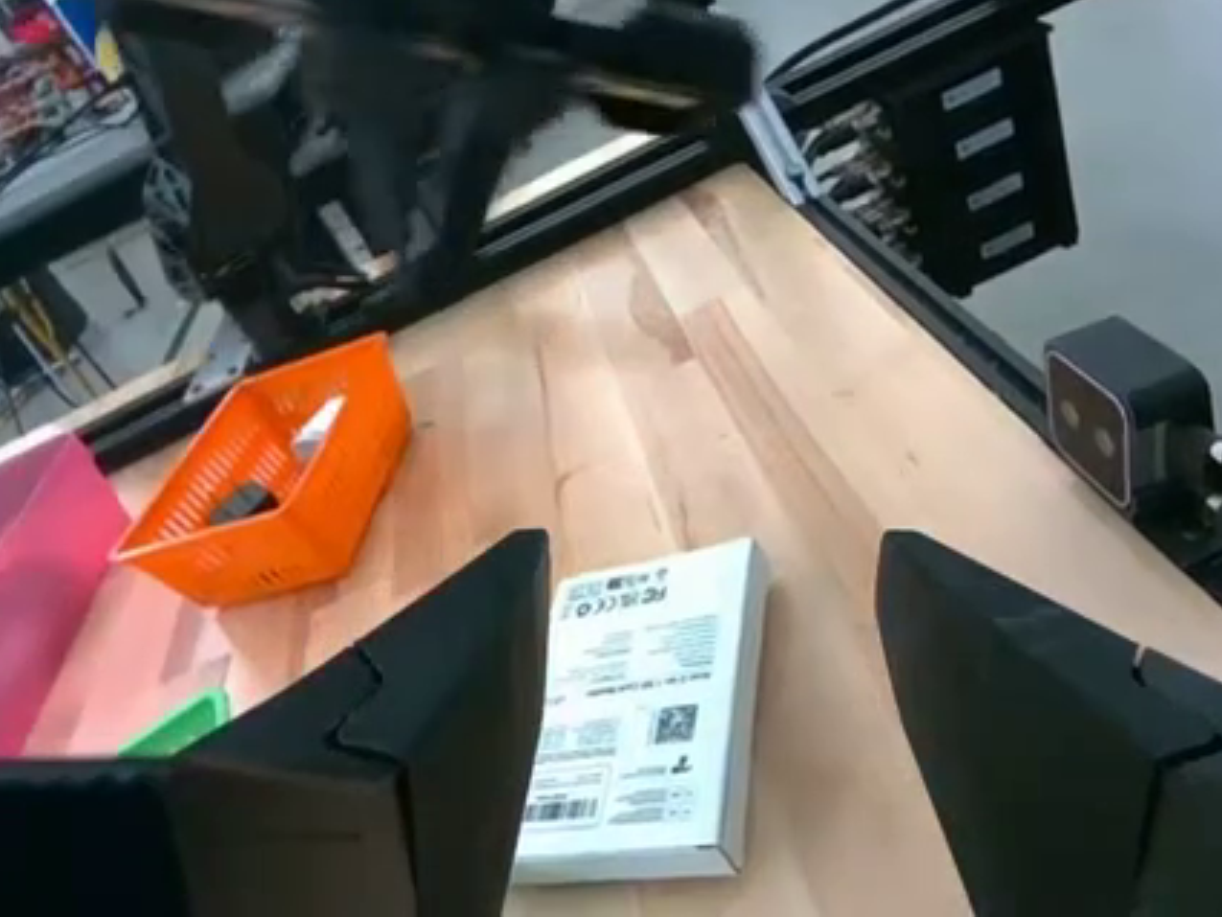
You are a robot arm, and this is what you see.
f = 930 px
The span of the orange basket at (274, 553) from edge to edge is 16.8 cm.
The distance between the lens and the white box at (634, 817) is 26.5 cm.
